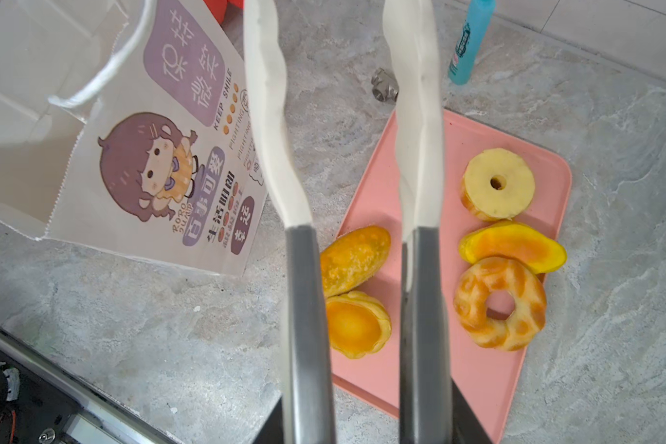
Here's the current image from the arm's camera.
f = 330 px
(1) What offset, measured in the gripper's frame, separates the fingertips from the blue bottle? Round it.
Solution: right: 5 inches / up: 4 inches / forward: 15 inches
(2) What offset, measured in the gripper's frame, separates the fingertips from the bag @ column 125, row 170? Round it.
Solution: left: 6 inches / up: 0 inches / forward: 6 inches
